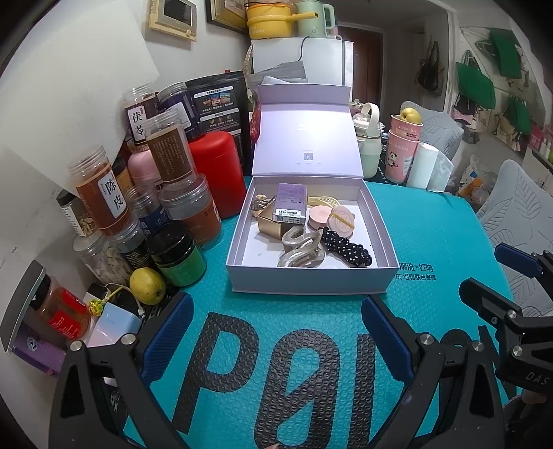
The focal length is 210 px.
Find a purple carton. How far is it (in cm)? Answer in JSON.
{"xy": [290, 202], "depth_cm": 33.6}
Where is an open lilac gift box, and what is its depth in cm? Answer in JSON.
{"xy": [238, 273], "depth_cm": 25.8}
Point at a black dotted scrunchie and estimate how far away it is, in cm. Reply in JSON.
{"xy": [347, 247], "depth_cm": 30.7}
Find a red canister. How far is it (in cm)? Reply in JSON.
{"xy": [216, 173], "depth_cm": 34.0}
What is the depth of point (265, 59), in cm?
78.4
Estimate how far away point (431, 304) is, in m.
0.24
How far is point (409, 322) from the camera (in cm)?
23.0
